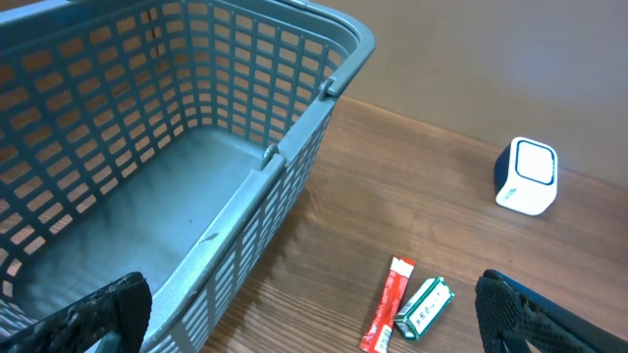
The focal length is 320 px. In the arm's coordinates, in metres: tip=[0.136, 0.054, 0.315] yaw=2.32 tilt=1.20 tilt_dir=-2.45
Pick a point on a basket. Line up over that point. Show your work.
Basket: at (295, 147)
Spot straight below the gripper: below the picture
Error right in the picture ≈ -0.004 m
Error up in the picture ≈ 0.121 m
Picture right, in the arm's axes = (cos(yaw), sin(yaw)) = (cos(2.32), sin(2.32)) = (-0.681, 0.732)
Picture up, in the arm's axes = (-sin(yaw), cos(yaw)) = (-0.732, -0.681)
Move = error right × picture right + error up × picture up = -0.004 × (-0.681, 0.732) + 0.121 × (-0.732, -0.681) = (-0.086, -0.085) m
Goal = tip + move = (0.136, 0.054) + (-0.086, -0.085) = (0.050, -0.031) m
Length of the move = √((-0.086)² + (-0.085)²) = 0.121 m
Lined up before moving (within 0.02 m)? 0.121 ≥ 0.02, so no
